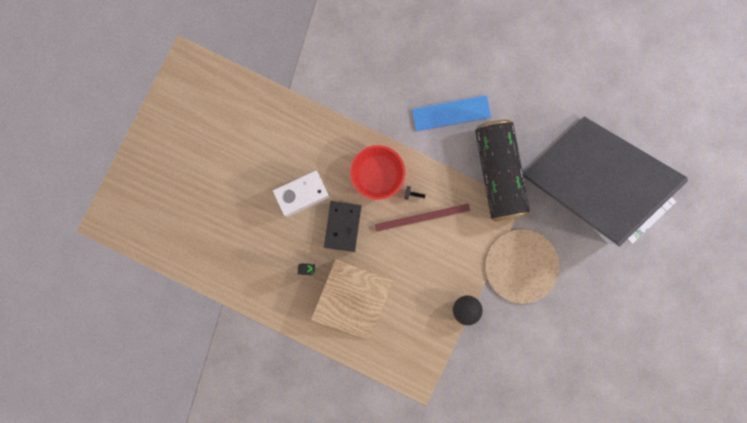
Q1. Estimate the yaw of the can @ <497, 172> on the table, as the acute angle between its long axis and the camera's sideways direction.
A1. 80 deg.

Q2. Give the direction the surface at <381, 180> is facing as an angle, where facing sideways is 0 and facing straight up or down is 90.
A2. 90 deg.

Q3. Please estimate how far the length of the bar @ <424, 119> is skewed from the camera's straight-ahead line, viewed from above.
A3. 78 deg.

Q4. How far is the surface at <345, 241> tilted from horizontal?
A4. 0 deg.

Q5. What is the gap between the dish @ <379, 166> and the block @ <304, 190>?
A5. 4 cm.

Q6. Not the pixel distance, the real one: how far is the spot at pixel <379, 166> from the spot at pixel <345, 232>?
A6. 10 cm.

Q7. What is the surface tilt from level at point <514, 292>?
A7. 0 deg.

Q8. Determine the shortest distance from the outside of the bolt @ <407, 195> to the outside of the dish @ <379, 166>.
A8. 1 cm.

